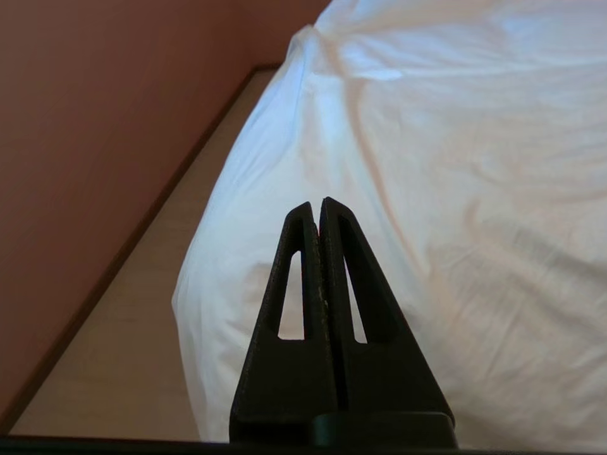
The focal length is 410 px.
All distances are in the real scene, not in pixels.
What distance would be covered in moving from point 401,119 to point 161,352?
0.848 m

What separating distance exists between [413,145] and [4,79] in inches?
38.84

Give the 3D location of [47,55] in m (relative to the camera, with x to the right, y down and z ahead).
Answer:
(-0.675, -0.454, 1.054)

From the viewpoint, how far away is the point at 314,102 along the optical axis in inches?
22.63

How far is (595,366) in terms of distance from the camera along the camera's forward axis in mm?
355

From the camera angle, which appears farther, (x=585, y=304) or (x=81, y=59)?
(x=81, y=59)

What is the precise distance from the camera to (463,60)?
0.678 meters

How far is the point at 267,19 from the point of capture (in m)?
2.295

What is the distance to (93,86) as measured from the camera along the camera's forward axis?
121.1cm

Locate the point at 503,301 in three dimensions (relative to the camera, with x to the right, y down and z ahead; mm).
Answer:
(175, 65, 367)

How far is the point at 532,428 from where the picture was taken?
0.359 meters

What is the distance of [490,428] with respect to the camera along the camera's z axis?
0.365 m

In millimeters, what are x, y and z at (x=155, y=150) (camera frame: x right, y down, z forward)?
(-549, -286, 1519)

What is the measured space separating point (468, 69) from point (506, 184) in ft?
1.035

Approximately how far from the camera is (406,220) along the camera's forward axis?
0.399 meters

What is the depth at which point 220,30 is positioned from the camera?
1998mm

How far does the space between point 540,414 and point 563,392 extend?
2.7 centimetres

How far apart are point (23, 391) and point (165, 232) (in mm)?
604

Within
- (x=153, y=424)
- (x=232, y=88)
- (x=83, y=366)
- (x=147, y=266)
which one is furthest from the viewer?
(x=232, y=88)

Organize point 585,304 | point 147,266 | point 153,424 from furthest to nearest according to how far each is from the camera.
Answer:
point 147,266, point 153,424, point 585,304

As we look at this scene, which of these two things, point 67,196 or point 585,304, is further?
point 67,196

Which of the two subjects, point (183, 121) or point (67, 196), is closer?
point (67, 196)

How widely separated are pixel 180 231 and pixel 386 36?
0.885m
